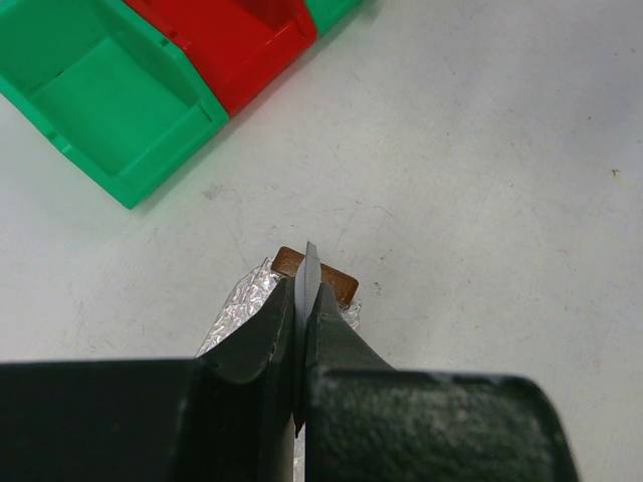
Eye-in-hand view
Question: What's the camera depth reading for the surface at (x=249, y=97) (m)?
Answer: About 0.368 m

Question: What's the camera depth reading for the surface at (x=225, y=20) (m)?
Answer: About 0.407 m

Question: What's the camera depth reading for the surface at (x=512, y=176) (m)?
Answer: About 0.378 m

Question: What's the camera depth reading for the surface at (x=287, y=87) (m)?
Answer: About 0.395 m

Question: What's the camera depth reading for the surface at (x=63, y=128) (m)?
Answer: About 0.368 m

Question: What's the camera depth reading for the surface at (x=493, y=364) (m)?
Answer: About 0.335 m

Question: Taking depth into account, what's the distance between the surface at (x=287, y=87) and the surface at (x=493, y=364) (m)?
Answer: About 0.321 m

